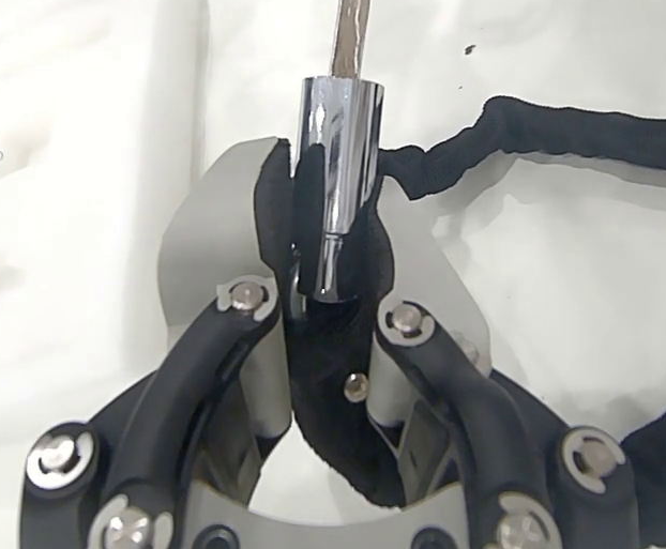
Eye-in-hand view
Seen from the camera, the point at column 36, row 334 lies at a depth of 8.6in.
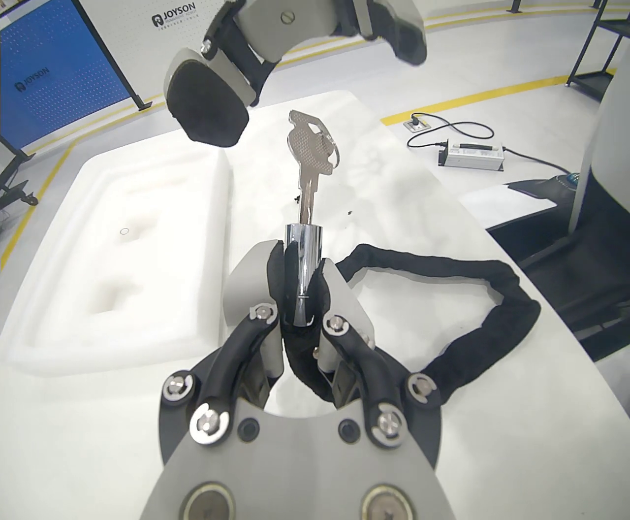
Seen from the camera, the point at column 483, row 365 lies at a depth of 6.7in.
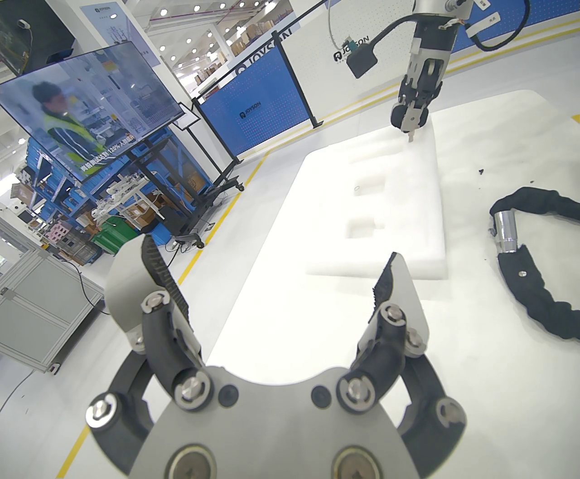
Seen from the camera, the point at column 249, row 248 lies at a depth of 69.5in.
